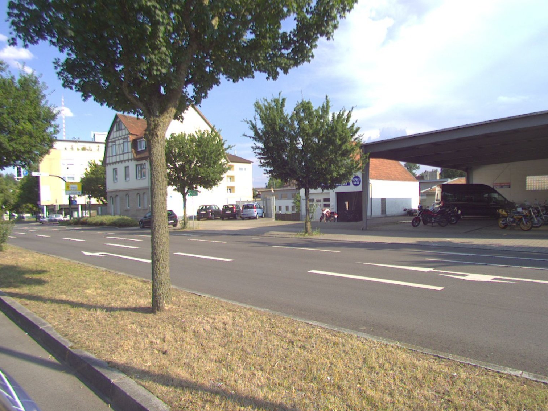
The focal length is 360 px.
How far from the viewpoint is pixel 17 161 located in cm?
1169

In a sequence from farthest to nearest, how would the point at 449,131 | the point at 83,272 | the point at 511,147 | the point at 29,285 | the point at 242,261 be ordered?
the point at 511,147 → the point at 449,131 → the point at 242,261 → the point at 83,272 → the point at 29,285

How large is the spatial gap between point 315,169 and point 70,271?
12.4m

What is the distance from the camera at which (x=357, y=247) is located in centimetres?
1326

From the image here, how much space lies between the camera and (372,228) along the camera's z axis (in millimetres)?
21546

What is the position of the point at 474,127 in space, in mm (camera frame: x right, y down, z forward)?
(9329, -3548, 16327)

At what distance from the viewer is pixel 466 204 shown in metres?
26.0

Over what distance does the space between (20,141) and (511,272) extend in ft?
44.3

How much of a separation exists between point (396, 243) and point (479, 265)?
19.0ft

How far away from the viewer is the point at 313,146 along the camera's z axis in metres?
17.8

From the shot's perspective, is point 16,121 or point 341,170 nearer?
point 16,121

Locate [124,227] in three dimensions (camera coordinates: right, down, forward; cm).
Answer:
(-1350, 199, 3379)

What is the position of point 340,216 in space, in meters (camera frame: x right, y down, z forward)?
(6.96, 1.14, 37.23)

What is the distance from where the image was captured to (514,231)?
55.5 feet

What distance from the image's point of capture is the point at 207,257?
38.8 feet

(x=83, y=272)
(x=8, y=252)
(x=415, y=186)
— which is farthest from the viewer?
(x=415, y=186)

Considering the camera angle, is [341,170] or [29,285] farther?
[341,170]

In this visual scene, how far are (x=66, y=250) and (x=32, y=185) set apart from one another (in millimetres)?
79187

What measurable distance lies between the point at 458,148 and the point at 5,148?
20854mm

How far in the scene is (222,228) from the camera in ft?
92.0

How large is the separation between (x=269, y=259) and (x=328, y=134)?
8922 millimetres

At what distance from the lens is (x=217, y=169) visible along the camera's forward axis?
2658cm

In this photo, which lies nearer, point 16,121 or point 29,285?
point 29,285
